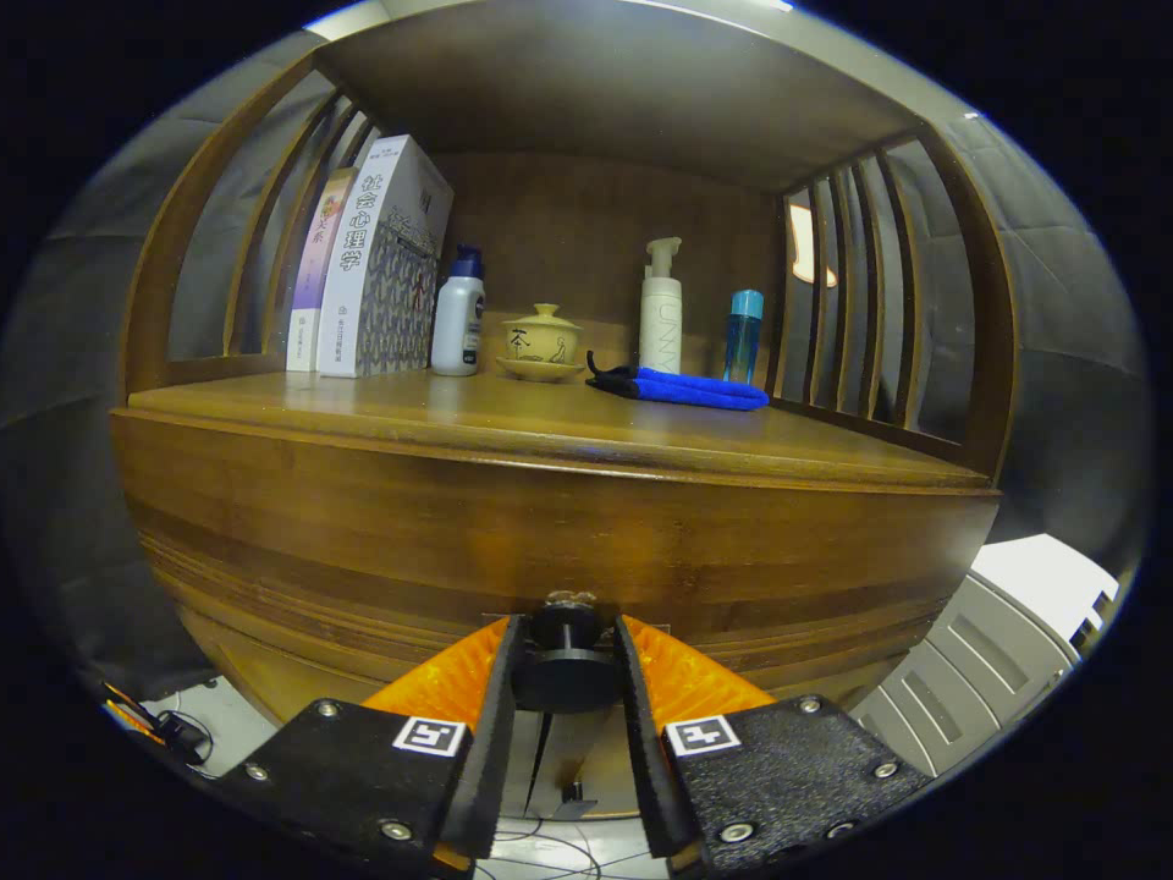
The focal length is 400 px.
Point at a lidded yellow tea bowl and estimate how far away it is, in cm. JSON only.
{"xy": [540, 342], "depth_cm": 33.8}
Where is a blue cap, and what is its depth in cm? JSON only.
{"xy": [469, 263], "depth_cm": 31.3}
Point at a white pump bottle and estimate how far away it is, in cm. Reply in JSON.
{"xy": [661, 312], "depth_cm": 36.9}
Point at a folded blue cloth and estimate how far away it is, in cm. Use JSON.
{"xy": [689, 389], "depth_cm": 30.8}
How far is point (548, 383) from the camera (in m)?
0.36
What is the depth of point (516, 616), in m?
0.13
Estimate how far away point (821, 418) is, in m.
0.35
